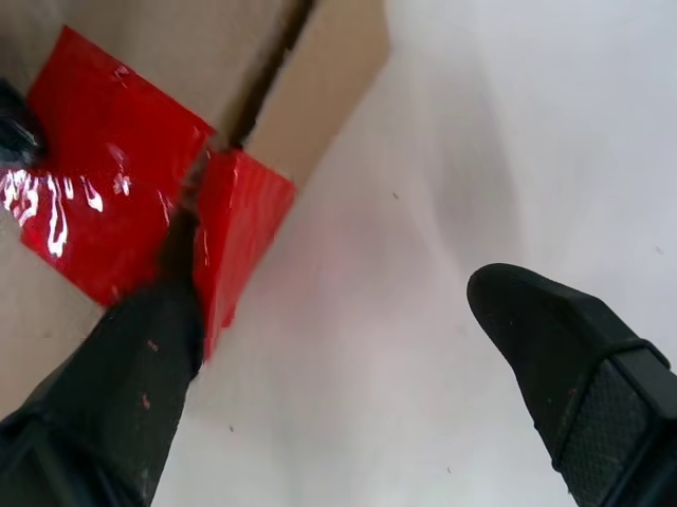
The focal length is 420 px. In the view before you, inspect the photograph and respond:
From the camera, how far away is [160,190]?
0.09m

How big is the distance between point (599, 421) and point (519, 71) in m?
0.11

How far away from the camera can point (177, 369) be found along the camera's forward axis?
8.0 centimetres

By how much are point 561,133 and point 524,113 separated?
0.041 ft

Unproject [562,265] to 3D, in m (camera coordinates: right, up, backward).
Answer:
(0.068, -0.004, -0.121)

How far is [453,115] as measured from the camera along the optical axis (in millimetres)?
132

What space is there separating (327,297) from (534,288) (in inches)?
2.84

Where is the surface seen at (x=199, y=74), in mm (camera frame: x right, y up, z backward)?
(-28, 38, -89)

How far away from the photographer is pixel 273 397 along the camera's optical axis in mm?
145

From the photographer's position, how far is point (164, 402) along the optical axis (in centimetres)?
7.5

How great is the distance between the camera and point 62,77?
0.303ft

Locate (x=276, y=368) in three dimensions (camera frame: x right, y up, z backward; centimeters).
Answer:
(-1.8, -4.0, -14.5)

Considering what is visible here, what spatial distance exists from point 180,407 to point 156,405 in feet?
0.04

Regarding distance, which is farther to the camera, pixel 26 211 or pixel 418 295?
pixel 418 295

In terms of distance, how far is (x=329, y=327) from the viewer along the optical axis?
5.48 inches

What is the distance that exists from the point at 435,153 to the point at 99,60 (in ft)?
0.31

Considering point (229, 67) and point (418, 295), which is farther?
point (418, 295)

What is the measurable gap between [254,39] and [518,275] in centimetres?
7.5

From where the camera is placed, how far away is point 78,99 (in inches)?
3.60

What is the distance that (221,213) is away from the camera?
8.3cm

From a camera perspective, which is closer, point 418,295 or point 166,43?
point 166,43
